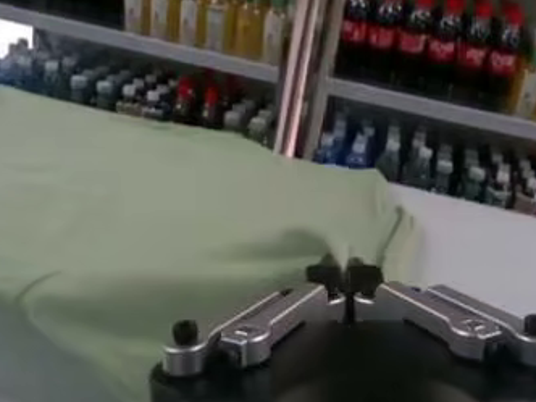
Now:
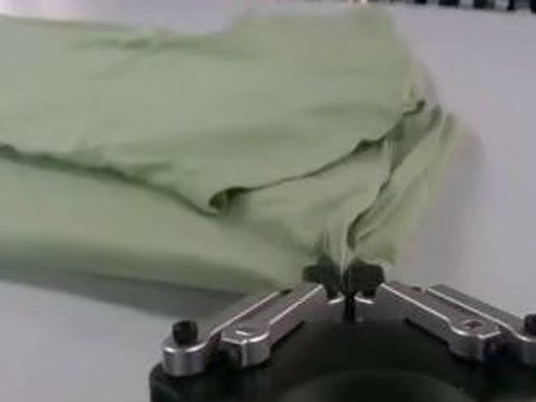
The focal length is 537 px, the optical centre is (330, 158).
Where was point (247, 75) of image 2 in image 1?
[136, 234]
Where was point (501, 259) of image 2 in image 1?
out of view
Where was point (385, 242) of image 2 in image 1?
out of view
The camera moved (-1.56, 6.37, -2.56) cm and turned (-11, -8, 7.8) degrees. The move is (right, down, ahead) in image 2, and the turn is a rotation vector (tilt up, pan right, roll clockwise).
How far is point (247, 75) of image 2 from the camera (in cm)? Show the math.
Match in image 1: (136, 234)
Lens distortion: small
Corrected for the turn = (136, 234) rotated by (11, 8, -7.8) degrees = (224, 149)
Disparity in y = 149 - 75 = 74 px
Pixels from centre = 149 - 158 = -9 px
Depth = (focal length · move down - pixels from centre · move ahead) / disparity = (537 · 6.37 - (-9) · (-2.56)) / 74 = (3420.69 - 23.04) / 74 = 3397.65 / 74 = 45.9 cm
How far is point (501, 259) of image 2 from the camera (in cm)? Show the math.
Match in image 1: out of view, so can't triangulate
Depth by eye ≈ 27.5 cm
